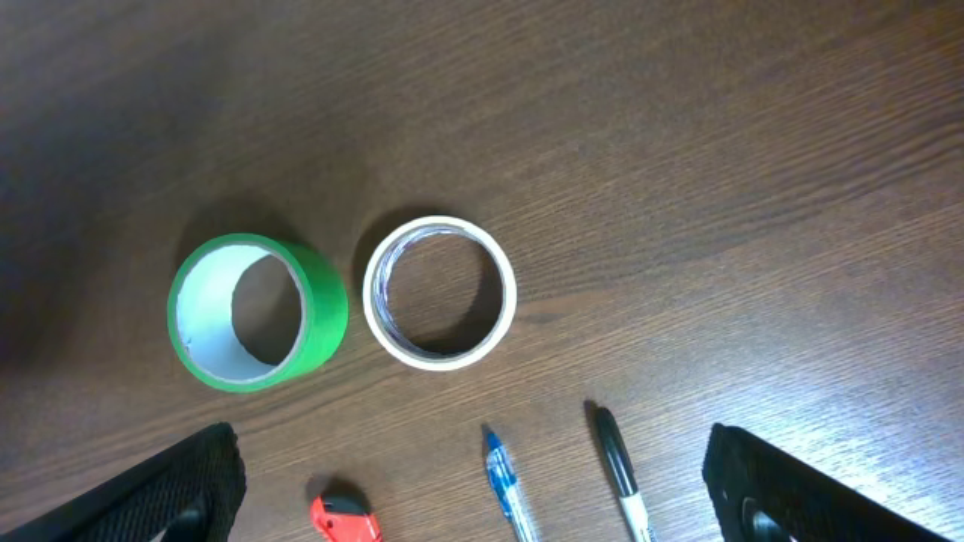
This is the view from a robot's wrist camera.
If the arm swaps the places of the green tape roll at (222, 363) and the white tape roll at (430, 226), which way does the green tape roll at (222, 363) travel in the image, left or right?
Right

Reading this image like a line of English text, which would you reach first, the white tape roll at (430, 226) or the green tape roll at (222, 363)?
The green tape roll

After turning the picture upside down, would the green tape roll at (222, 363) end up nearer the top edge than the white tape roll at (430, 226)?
Yes

